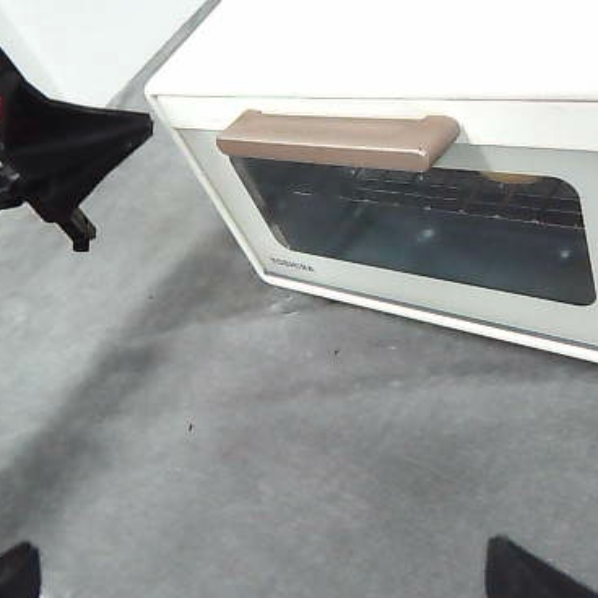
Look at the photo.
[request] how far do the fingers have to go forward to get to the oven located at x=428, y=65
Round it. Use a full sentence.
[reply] Along where the gripper points, the separation between its tips and the oven is 10 in.
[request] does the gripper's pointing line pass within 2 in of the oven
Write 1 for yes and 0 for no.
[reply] 0
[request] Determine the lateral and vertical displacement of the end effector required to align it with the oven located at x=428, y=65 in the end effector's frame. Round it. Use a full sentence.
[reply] In gripper coordinates, pointing the fingers straight at the oven located at x=428, y=65 calls for a shift of 3 in to the right and 3 in up.
